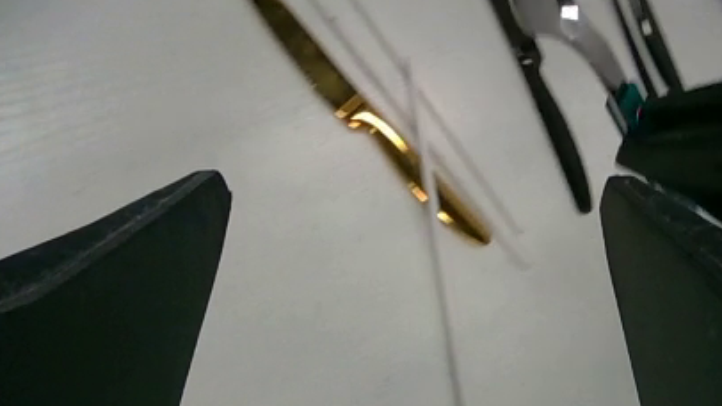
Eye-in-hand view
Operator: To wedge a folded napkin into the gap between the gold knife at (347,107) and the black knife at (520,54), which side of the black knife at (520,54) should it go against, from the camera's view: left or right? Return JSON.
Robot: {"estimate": "left"}
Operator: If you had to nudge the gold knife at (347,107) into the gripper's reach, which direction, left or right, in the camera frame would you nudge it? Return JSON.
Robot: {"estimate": "right"}
